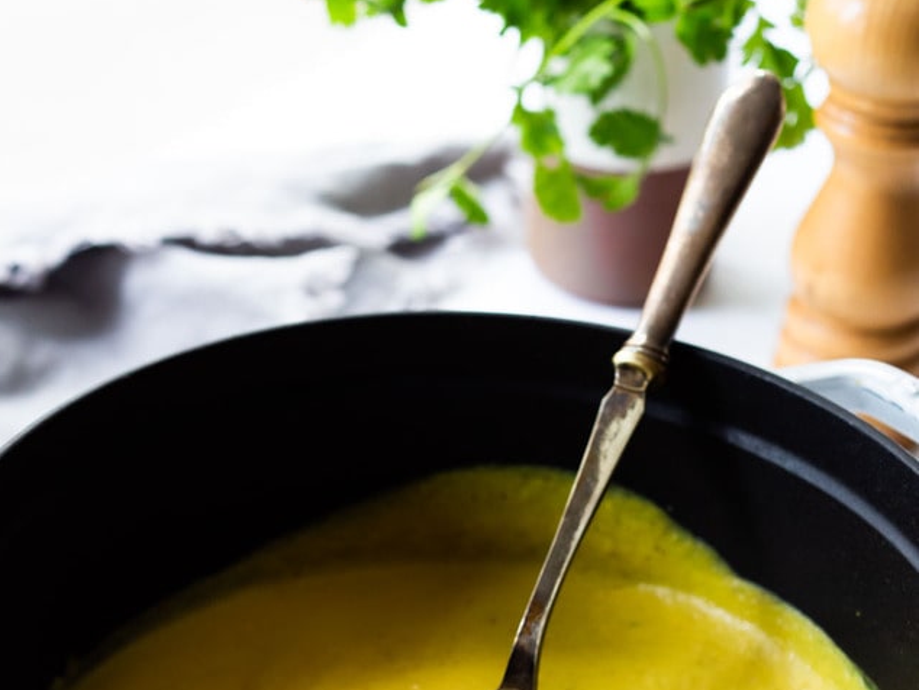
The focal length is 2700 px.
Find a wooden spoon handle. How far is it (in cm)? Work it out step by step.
Position in the image: (706, 210)
Endpoints: (638, 367), (767, 71)
Apparent size = √((767 − 638)² + (367 − 71)²) = 323 px
Real size ≈ 7.6 cm
Distance from the camera = focal length × real size / apparent size = 2700 × 7.6 / 323 = 63.5 cm
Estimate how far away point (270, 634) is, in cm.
69.5
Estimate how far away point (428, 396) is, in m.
0.685
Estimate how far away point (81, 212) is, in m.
0.829
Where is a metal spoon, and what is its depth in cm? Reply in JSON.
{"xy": [616, 424], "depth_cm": 64.3}
